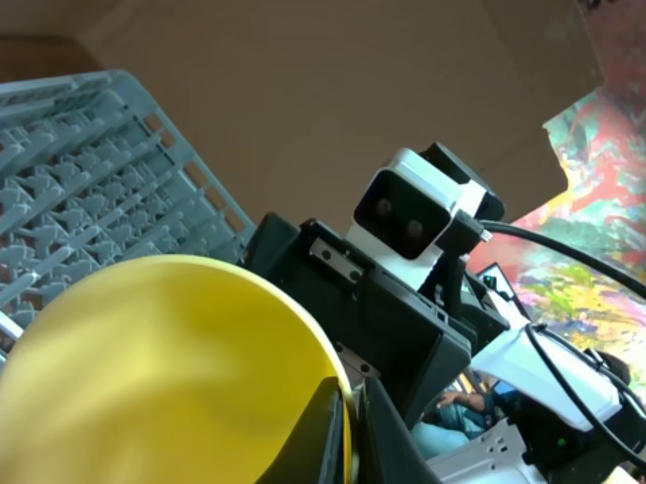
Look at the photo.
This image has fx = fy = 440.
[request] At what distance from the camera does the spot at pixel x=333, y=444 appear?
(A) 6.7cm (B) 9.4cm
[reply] A
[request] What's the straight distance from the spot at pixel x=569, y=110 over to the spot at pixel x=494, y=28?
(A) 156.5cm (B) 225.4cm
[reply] B
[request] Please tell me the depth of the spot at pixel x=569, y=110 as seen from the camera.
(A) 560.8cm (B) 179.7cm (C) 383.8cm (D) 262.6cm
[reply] D
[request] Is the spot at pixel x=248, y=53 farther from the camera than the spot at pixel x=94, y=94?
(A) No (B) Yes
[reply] B
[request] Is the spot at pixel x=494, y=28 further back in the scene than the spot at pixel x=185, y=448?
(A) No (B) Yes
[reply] B
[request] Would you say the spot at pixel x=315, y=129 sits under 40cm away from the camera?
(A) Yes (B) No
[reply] B
